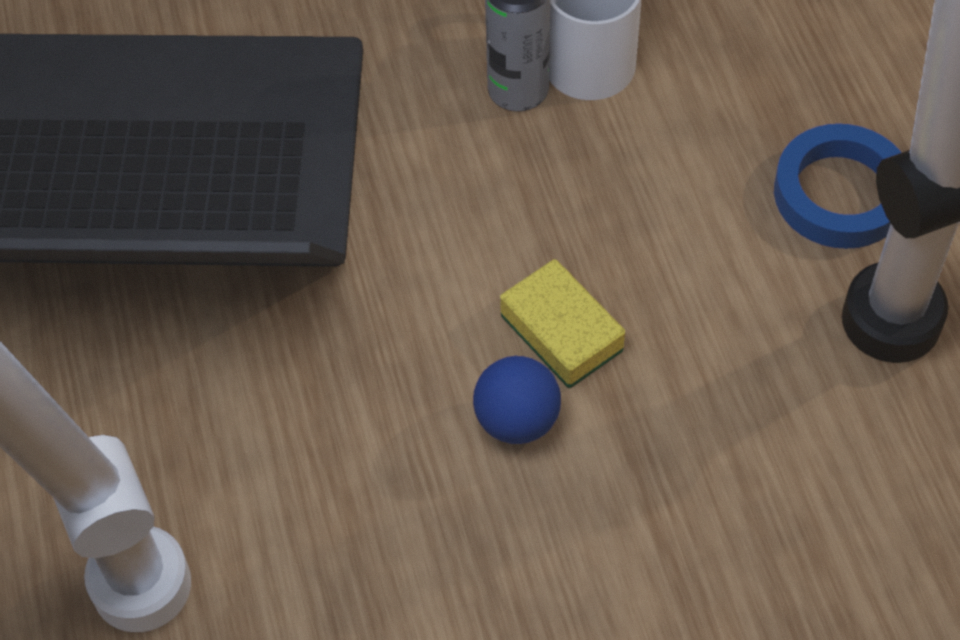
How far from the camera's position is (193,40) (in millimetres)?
1527

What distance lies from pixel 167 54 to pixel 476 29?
10.76 inches

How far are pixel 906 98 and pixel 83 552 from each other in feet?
2.627

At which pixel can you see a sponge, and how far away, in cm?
(562, 323), 134.3 cm

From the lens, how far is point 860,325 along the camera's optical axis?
1335 millimetres

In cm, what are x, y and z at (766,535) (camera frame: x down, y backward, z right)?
(15.9, -128.0, 21.2)

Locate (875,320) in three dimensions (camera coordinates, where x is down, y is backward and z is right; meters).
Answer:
(0.000, -1.334, 0.305)

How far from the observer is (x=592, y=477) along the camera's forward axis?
4.290 ft

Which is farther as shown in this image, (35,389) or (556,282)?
(556,282)

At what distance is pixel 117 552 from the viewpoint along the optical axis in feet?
3.760

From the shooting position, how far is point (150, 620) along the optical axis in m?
1.233

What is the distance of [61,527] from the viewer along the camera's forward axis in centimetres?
129.5

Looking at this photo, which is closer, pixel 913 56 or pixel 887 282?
pixel 887 282

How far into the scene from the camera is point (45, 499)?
1.308 meters

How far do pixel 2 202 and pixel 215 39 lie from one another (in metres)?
0.239

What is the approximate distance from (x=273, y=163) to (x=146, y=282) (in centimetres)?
14.7

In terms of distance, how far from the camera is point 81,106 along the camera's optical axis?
4.891ft

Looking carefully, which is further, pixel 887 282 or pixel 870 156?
pixel 870 156
